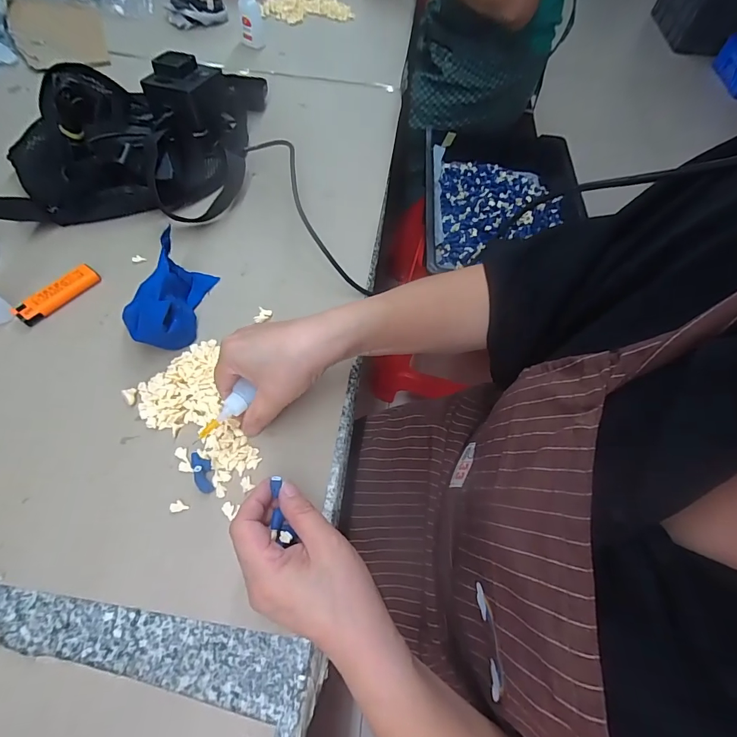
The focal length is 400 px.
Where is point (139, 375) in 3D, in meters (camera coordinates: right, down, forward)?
(-0.213, 0.006, 0.368)

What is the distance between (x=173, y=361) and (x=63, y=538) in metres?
0.158

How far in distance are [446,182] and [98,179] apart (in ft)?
2.252

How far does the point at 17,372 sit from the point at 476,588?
0.436m

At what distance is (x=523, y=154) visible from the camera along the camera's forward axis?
0.927 metres

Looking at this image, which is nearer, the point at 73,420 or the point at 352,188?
the point at 73,420

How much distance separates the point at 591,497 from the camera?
19.9 centimetres

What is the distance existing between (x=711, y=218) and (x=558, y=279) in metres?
0.093

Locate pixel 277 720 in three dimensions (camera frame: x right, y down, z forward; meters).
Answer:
(-0.058, 0.223, 0.251)

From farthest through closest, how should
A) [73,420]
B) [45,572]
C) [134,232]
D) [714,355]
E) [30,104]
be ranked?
1. [30,104]
2. [134,232]
3. [73,420]
4. [45,572]
5. [714,355]

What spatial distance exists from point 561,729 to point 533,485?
114mm

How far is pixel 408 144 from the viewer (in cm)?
100.7

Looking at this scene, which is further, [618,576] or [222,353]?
[222,353]

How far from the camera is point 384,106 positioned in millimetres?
639

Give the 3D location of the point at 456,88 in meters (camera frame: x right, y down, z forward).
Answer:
(0.198, -0.632, 0.895)

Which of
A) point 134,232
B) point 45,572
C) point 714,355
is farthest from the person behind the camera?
point 134,232

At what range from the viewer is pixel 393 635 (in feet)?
0.795

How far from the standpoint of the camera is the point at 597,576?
0.187 m

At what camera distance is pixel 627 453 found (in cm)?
19.2

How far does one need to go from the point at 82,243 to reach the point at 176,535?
0.348 metres

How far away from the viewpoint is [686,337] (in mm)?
185

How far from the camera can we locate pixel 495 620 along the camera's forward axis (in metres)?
0.247

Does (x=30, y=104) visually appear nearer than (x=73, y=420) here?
No
